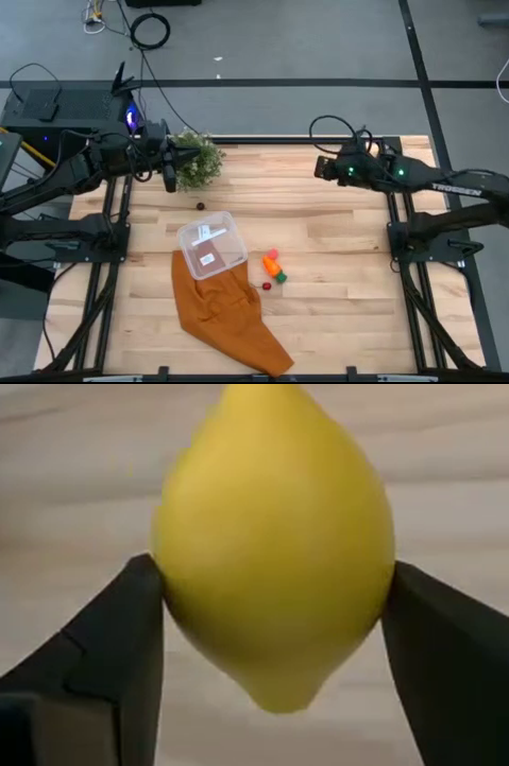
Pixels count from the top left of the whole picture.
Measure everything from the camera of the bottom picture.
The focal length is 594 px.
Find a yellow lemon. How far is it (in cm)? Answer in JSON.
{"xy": [273, 530], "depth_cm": 9.2}
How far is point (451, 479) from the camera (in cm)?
27.4
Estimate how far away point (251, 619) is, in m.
0.095
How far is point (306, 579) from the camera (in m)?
0.093
